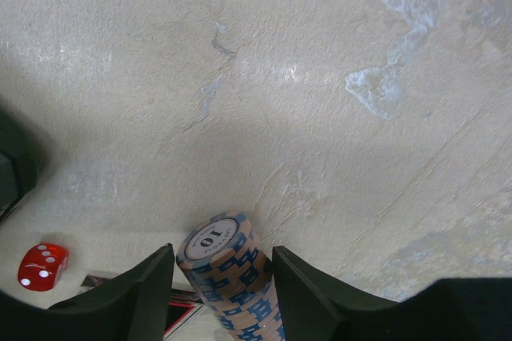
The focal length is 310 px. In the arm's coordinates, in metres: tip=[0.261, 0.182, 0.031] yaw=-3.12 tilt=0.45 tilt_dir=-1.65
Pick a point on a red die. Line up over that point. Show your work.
Red die: pixel (41, 265)
Going straight down, the gripper lands at: (223, 250)
Gap right in the picture ≈ -0.090 m
Gap up in the picture ≈ -0.011 m
Picture right, in the arm's axes = (cos(yaw), sin(yaw)) = (cos(-3.12), sin(-3.12)) = (-1.000, -0.022)
Picture up, in the arm's axes = (-sin(yaw), cos(yaw)) = (0.022, -1.000)
Move = gap right × picture right + gap up × picture up = -0.090 × (-1.000, -0.022) + (-0.011) × (0.022, -1.000) = (0.090, 0.013) m
Goal = tip + move = (0.261, 0.182) + (0.090, 0.013) = (0.351, 0.195) m
Distance to move = √(0.090² + 0.013²) = 0.091 m
Lined up before moving (within 0.02 m)? 0.091 ≥ 0.02, so no
